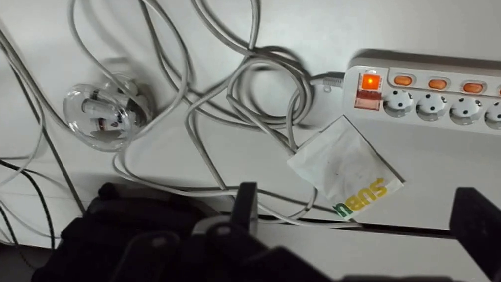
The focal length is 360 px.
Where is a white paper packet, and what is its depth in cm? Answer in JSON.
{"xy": [336, 161], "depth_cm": 58.8}
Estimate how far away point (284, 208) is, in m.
0.681
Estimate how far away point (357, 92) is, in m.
0.487
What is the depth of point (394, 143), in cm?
56.0
